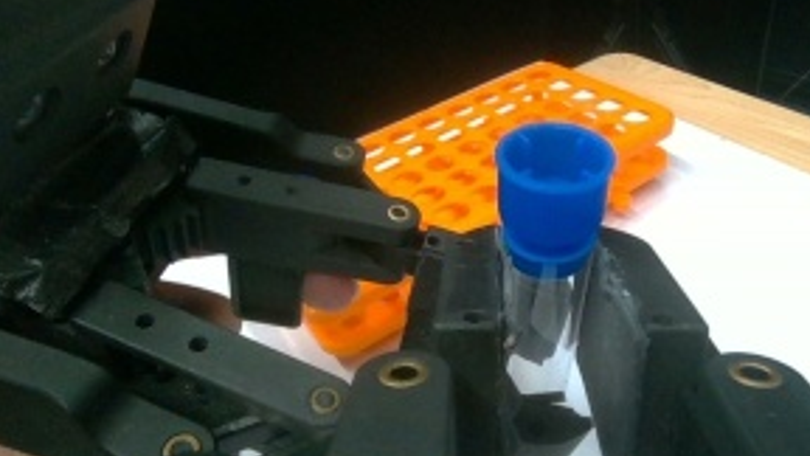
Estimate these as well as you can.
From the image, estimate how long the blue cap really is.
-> 0.019m
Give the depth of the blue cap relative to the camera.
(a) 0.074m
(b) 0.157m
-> (a)
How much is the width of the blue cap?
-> 0.012m
